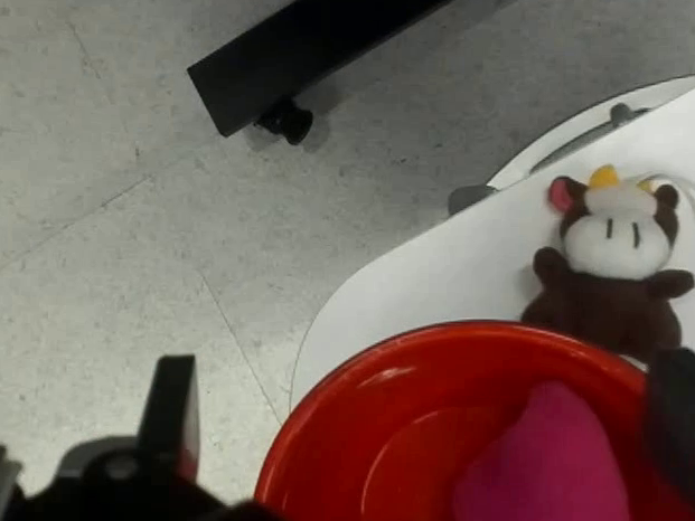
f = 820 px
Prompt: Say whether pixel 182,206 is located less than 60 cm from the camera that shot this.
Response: No

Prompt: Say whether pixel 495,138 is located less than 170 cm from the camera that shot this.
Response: Yes

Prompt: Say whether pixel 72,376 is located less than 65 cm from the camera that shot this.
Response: No

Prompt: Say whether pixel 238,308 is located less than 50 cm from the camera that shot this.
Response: No

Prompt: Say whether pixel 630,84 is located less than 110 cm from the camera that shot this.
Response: Yes

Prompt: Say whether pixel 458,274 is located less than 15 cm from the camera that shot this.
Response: No

